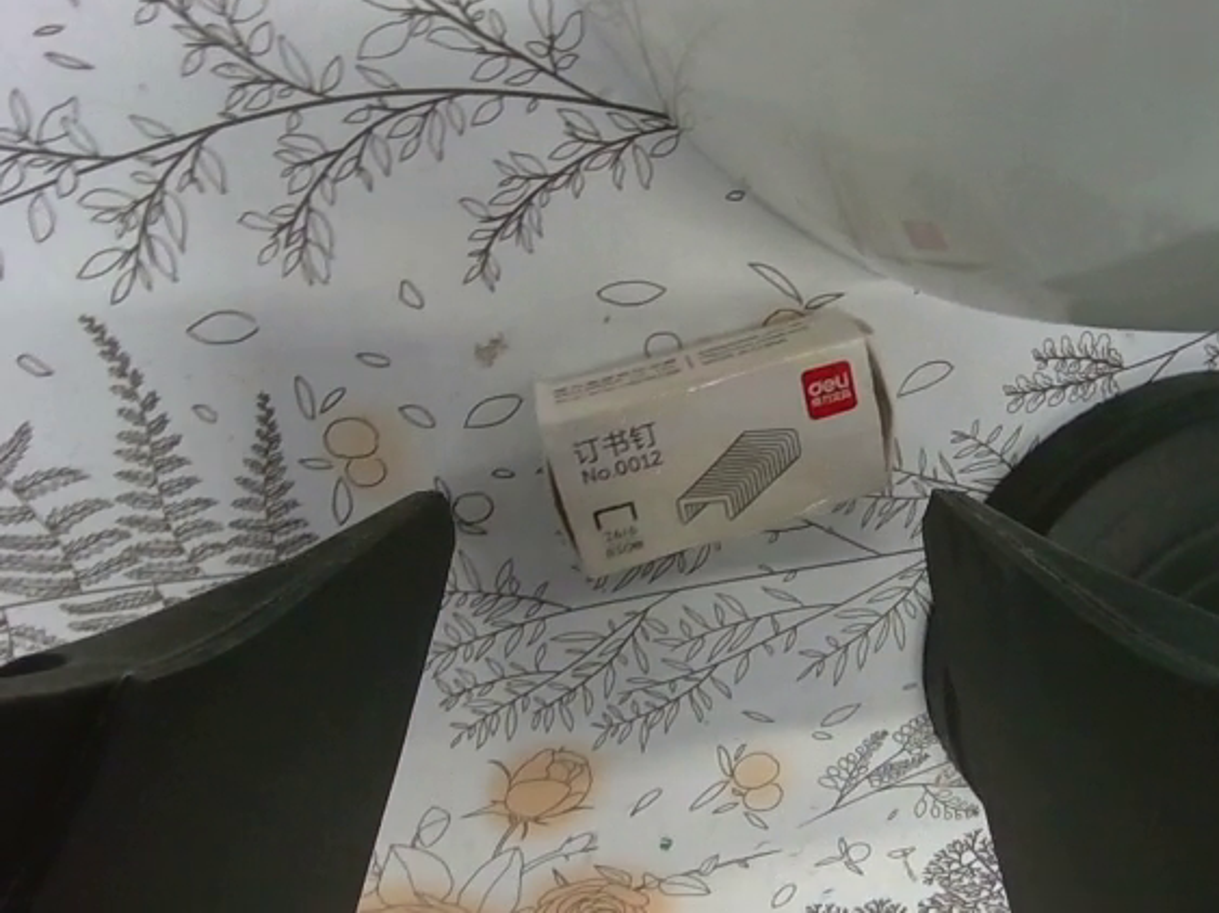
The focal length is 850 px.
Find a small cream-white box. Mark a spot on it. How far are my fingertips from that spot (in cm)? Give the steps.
Where the fingertips would meet: pixel (685, 512), depth: about 14.9 cm
Small cream-white box: pixel (715, 442), depth: about 13.9 cm
Forward = object depth - fingertip depth = 13.9 - 14.9 = -1.0 cm
Right of the fingertips: about 0.5 cm
Down from the fingertips: about -1.3 cm
Total distance = sqrt(forward^2 + right^2 + down^2) = sqrt((-1.0)^2 + 0.5^2 + (-1.3)^2) = 1.7 cm
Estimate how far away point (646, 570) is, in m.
0.16
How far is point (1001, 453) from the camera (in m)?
0.17
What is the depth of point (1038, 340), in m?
0.16
